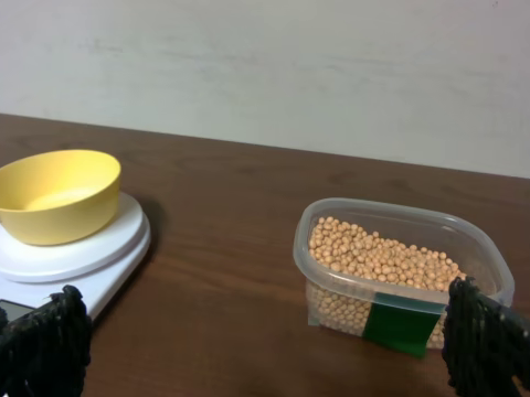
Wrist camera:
Q: Teleop check — nudging the hand 3 in forward, would it still be short of the scale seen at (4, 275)? Write 1 for yes and 0 for no.
A: 1
Q: gripper to the bowl seen at (49, 194): go left or go right?
A: Left.
Q: Is the target, the scale, left or right of where the fingers are?
A: Left.
Q: Advance the TCP 30 in along its approach direction: would it remain short of the bowl seen at (49, 194)? Write 1 for yes and 0 for no.
A: 0
